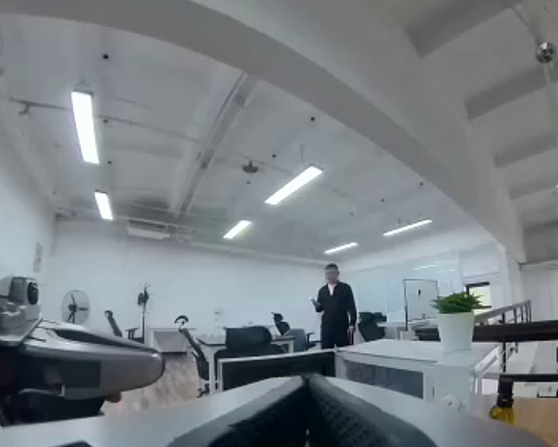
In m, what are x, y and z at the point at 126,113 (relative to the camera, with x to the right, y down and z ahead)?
(-2.211, -1.625, 3.155)

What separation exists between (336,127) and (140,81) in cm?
286.2

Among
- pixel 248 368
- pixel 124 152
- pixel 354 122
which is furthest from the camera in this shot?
pixel 124 152

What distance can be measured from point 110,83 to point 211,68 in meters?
1.345

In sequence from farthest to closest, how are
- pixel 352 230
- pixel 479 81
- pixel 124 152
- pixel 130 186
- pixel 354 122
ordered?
pixel 352 230 → pixel 130 186 → pixel 124 152 → pixel 479 81 → pixel 354 122

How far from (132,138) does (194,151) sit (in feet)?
3.406

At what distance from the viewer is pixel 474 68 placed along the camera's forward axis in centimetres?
235.4

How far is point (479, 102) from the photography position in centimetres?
281.5

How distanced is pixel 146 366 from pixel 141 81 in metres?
3.619

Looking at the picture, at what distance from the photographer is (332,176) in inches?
199.22

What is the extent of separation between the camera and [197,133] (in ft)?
12.128

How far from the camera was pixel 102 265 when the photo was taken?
5.371 metres

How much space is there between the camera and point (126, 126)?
337.0cm

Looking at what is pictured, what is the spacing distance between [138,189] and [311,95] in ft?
16.181

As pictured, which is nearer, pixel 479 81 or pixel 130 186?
pixel 479 81

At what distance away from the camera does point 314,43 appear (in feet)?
3.742

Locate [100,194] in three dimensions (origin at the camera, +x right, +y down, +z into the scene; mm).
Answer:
(-3106, -582, 3805)

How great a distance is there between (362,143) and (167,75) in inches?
123.88

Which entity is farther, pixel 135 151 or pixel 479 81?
pixel 135 151

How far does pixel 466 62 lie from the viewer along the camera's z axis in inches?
91.09

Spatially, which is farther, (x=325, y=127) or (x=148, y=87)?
(x=325, y=127)

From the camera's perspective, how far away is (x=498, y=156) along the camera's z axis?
3602 mm

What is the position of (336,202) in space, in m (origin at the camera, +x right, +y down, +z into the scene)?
(1.462, -0.564, 6.031)
